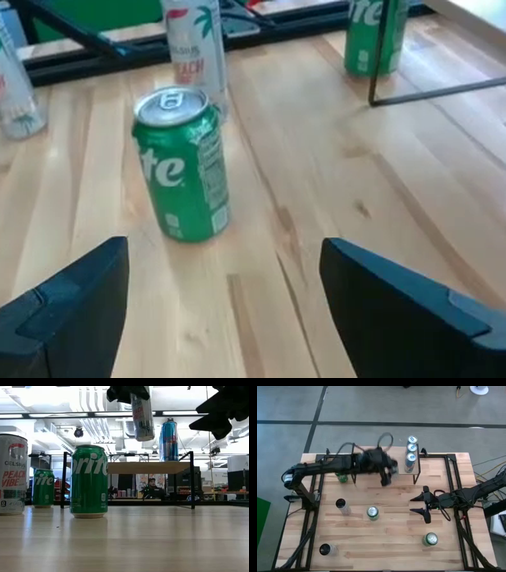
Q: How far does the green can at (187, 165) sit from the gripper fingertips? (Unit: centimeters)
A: 18.9 cm
